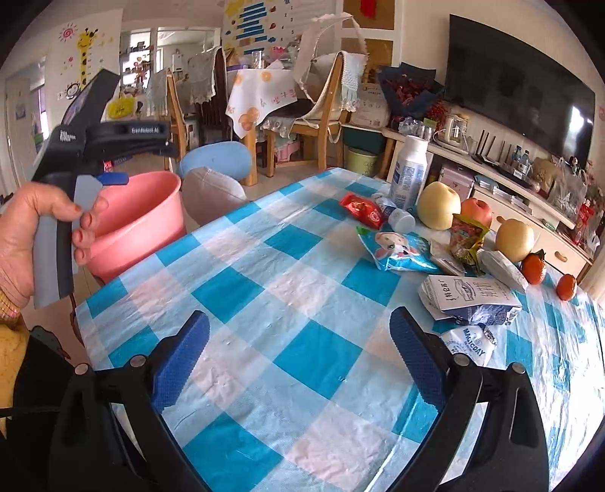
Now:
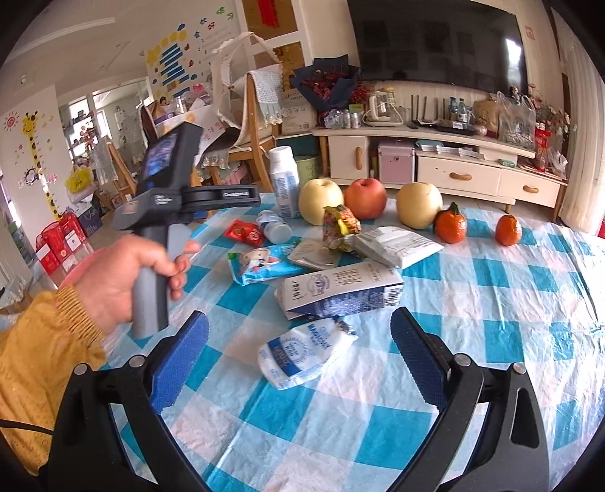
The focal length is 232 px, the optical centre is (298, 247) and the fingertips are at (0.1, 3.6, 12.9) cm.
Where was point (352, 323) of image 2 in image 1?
[493, 334]
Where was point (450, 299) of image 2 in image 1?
[535, 330]
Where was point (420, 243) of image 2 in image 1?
[521, 276]
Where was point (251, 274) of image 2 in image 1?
[394, 260]
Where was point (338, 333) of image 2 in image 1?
[486, 342]
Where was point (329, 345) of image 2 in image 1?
[484, 352]
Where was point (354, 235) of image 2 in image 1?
[483, 251]
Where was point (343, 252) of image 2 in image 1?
[464, 263]
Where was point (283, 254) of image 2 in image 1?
[419, 248]
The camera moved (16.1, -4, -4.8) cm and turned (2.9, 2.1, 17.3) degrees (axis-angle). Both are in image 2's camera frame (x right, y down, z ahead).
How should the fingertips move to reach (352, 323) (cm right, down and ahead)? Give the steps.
Match in image 1: (493, 334)
Lens distortion: too large to triangulate
Estimated depth ≈ 24.1 cm
Right of the camera ≈ 5.9 cm
Down from the camera ≈ 8.4 cm
Offset = (right, down, depth) - fingertips = (5.9, 8.4, 24.1) - (0.1, 3.6, 12.9) = (5.8, 4.8, 11.2) cm
If I closed now, would that point be between the fingertips? no
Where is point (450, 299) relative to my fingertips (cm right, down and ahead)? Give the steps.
Match in image 1: (535, 330)
Lens distortion: too large to triangulate
Estimated depth ≈ 23.3 cm
Right of the camera ≈ 18.4 cm
Down from the camera ≈ 6.3 cm
Offset = (right, down, depth) - fingertips = (18.4, 6.3, 23.3) - (0.1, 3.6, 12.9) = (18.3, 2.7, 10.4) cm
If I closed now, would that point be between the fingertips? no
